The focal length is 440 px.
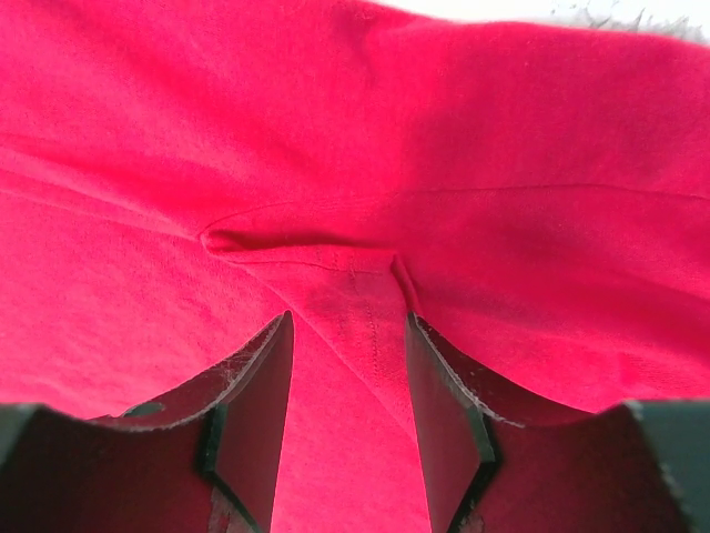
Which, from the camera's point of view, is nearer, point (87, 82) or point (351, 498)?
point (87, 82)

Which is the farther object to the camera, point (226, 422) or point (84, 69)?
point (84, 69)

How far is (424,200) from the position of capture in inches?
5.41

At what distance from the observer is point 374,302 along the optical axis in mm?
155

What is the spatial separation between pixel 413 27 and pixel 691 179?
0.290ft

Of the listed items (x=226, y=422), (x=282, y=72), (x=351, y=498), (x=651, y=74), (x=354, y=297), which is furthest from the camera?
(x=351, y=498)

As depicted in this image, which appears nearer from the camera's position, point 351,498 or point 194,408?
point 194,408

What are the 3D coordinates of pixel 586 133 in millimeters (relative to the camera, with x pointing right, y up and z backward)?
(65, 37, -120)

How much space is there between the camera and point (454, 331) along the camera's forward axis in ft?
0.52

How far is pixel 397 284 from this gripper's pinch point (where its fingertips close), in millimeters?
23

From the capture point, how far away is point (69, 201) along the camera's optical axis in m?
0.17

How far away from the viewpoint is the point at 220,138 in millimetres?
140

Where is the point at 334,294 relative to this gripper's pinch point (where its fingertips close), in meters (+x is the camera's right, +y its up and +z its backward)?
(-0.005, 0.011, -0.006)

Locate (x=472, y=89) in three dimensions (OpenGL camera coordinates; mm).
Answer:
(33, 49, -120)

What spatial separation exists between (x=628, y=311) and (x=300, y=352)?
120 millimetres

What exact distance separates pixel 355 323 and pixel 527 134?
85 mm

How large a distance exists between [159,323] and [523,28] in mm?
176

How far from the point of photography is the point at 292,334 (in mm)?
145

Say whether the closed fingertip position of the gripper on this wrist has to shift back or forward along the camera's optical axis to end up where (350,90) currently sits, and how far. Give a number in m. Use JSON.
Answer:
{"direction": "back", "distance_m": 0.021}

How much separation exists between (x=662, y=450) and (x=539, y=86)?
108 millimetres

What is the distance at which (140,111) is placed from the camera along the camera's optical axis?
14.3 centimetres

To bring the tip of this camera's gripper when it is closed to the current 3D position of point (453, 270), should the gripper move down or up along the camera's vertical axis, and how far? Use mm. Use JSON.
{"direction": "up", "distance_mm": 20}

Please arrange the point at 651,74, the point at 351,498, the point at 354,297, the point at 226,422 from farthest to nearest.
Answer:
the point at 351,498 → the point at 354,297 → the point at 651,74 → the point at 226,422

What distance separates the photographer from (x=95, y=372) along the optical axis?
21.6cm

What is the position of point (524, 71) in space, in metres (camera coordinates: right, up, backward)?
(0.046, 0.052, -0.115)

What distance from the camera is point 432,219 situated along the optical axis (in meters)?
0.14

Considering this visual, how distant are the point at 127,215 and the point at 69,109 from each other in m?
0.04
